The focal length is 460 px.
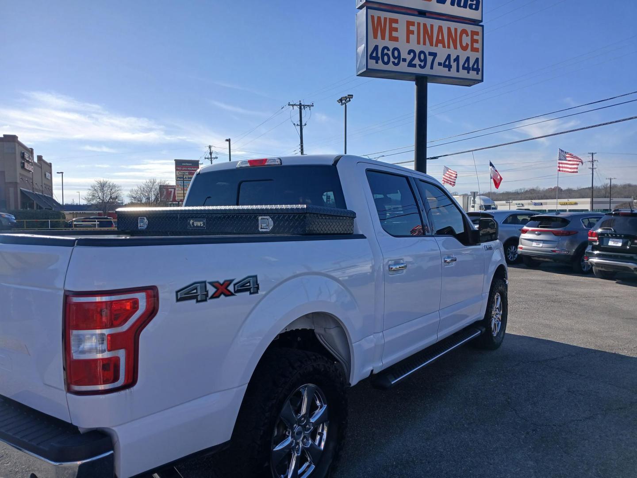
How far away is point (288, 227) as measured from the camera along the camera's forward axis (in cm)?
284

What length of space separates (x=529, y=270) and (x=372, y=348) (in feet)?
39.4

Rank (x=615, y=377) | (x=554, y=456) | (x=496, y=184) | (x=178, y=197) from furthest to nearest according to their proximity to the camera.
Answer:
1. (x=178, y=197)
2. (x=496, y=184)
3. (x=615, y=377)
4. (x=554, y=456)

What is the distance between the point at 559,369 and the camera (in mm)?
4957

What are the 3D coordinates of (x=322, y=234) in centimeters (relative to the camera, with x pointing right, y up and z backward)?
(3, 3, -287)

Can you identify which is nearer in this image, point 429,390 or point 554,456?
point 554,456

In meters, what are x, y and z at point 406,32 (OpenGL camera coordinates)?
(2.31, 5.39, -12.04)

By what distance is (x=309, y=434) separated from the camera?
2.64 metres

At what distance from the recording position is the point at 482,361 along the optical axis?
525cm

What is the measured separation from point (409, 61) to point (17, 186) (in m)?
55.9

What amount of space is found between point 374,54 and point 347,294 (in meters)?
10.5

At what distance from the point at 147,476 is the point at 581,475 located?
8.91ft

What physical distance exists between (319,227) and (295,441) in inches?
48.1

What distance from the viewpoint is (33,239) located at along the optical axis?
191cm

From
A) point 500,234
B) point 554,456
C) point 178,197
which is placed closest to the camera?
point 554,456

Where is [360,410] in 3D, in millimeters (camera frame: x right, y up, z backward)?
(357, -1469, -3934)

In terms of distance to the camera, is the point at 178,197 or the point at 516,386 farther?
the point at 178,197

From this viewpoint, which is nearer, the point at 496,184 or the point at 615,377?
the point at 615,377

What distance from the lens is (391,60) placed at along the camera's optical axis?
39.4 feet

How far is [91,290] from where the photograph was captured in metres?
1.70

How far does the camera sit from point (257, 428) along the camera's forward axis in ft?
7.25

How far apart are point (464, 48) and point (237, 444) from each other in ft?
42.2

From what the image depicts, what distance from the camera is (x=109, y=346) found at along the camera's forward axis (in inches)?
68.1
